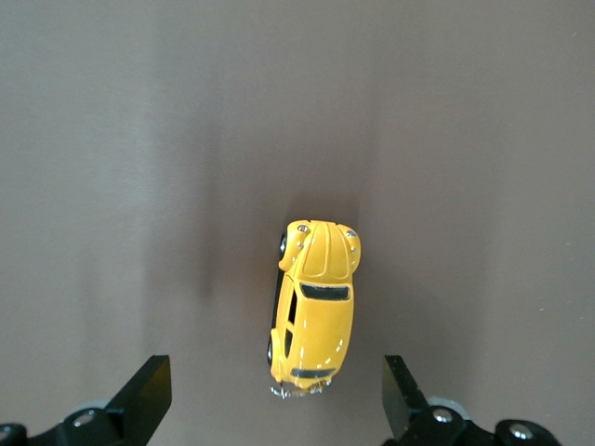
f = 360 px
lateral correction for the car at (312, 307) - Right.
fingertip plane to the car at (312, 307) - 4 centimetres.
